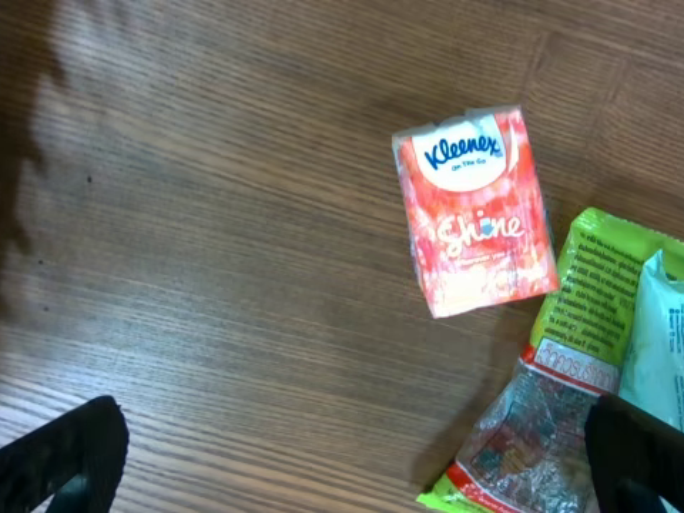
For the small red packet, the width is 0.051 metres.
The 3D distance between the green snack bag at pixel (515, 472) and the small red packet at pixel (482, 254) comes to 0.111 metres.
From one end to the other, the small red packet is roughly 0.075 metres.
